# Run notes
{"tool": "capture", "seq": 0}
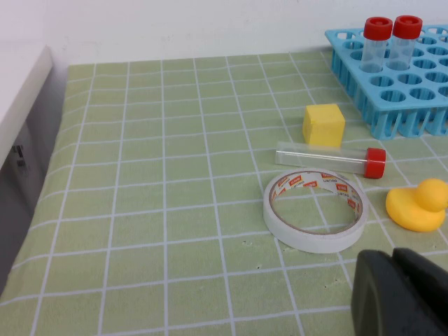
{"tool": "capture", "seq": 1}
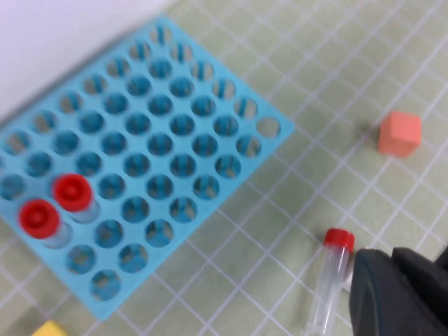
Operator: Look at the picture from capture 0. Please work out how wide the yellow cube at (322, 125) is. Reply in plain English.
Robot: About 4.7 cm.
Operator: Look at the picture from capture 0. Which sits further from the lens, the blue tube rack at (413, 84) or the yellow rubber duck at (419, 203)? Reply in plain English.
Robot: The blue tube rack sits farther back.
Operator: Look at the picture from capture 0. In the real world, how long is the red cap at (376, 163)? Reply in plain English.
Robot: Best guess, 3.0 cm.
